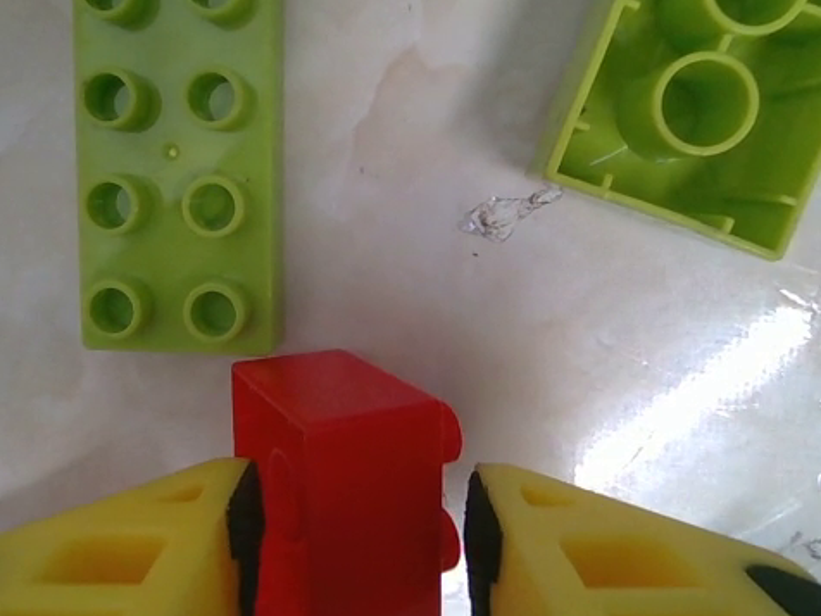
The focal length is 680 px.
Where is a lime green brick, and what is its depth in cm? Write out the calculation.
Location: (180, 21)
Opposite edges: (78, 148), (280, 148)
Span in pixels = 280 - 78 = 202 px
True span: about 3.2 cm
Depth = focal length * true span / span in pixels = 680 * 3.2 / 202 = 10.8 cm
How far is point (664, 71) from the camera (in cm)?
8.5
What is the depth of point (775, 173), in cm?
8.9
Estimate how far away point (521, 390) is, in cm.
11.3
